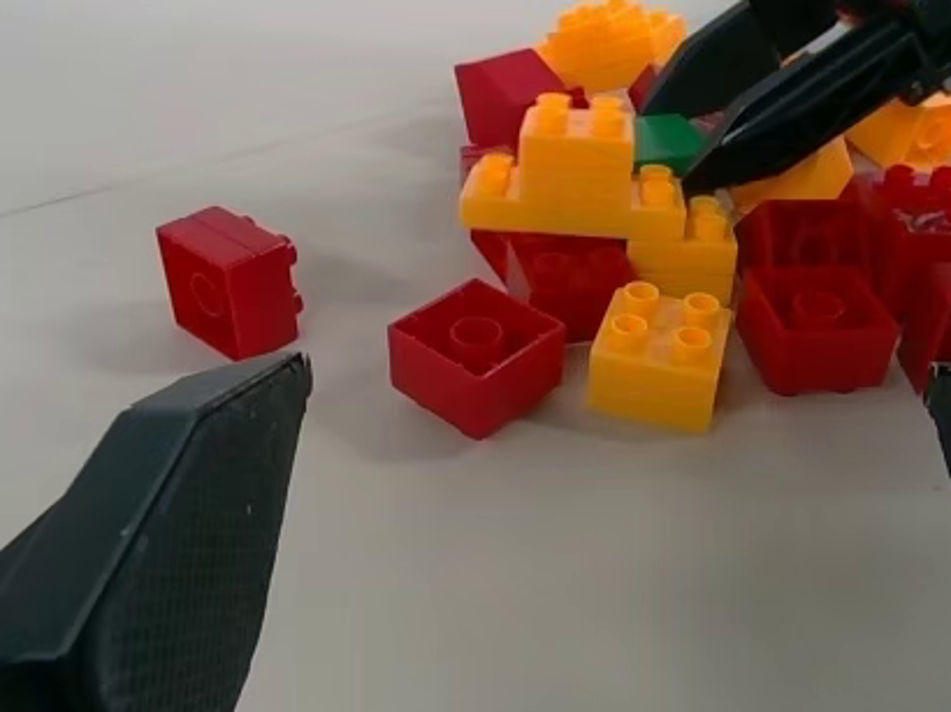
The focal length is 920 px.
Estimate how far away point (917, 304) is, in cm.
25.4
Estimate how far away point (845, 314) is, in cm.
24.8
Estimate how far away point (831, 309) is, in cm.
24.6
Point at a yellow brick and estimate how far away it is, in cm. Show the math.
Location: (657, 346)
Edges: (595, 342), (719, 368)
Span in the image = √((719 − 595)² + (368 − 342)²) = 127 px
Actual span ≈ 3.2 cm
Depth = focal length × actual span / span in the image = 920 × 3.2 / 127 = 23.2 cm
